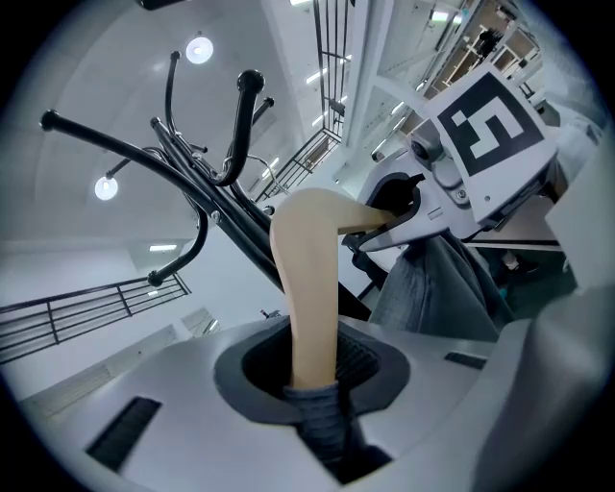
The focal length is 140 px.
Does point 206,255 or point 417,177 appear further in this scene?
point 206,255

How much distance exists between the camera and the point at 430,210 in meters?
0.100

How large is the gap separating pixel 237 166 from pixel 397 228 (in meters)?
0.159

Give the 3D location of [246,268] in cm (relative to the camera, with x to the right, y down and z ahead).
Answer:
(-114.1, 42.8, 255.1)

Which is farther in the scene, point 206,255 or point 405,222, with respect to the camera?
point 206,255

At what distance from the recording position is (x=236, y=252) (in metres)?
2.603

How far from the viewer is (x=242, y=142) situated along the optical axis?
98 millimetres

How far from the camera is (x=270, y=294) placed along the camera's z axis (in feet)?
8.079

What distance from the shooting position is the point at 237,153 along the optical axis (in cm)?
10.3

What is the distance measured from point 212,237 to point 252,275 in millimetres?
1206

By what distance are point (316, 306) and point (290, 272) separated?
27mm

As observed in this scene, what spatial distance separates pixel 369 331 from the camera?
2.84 inches

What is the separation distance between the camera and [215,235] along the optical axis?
2700 millimetres

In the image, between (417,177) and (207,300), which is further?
(207,300)

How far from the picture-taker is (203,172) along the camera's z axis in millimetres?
140

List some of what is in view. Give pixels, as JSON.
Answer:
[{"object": "grey garment", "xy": [442, 288]}]

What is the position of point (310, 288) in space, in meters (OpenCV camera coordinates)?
(0.002, 0.028, 0.092)

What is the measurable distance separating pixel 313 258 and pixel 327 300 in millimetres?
30
